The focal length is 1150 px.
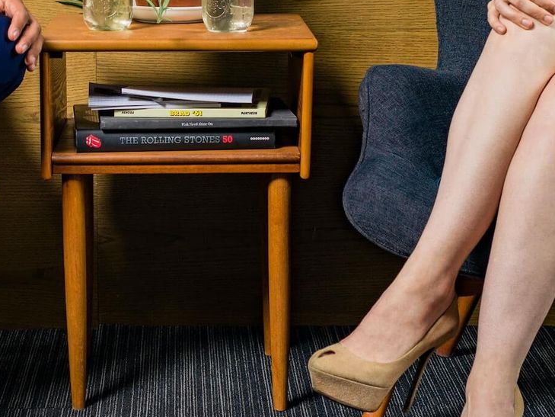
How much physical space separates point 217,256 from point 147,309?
18 centimetres

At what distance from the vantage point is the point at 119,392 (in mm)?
2036

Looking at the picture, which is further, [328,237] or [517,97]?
[328,237]

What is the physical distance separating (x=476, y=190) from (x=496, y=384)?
26cm

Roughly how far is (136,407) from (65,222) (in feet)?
1.11

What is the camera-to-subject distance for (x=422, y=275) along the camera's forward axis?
1.62 m

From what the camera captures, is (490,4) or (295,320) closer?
(490,4)

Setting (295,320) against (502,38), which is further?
(295,320)

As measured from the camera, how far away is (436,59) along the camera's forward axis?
7.51 feet

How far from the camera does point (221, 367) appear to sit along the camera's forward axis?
2.16m

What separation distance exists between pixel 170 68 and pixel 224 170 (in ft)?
1.41

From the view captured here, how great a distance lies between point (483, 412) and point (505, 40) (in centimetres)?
51

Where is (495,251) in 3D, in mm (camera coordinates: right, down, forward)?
(291, 55, 1588)

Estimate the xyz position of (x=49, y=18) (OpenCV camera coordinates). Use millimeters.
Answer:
(-433, -360, 2138)

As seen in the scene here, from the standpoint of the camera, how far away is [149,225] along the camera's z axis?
232 centimetres

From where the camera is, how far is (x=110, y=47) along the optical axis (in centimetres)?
183

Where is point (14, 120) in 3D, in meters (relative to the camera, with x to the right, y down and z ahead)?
(-0.52, -0.17, 2.25)

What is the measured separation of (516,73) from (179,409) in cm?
81

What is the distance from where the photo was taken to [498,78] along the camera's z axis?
1605 millimetres

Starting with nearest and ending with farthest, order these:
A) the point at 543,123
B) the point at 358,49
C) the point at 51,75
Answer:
1. the point at 543,123
2. the point at 51,75
3. the point at 358,49

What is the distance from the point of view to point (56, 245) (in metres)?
2.32

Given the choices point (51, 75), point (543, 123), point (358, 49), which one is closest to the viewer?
point (543, 123)

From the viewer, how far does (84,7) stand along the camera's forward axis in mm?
1925
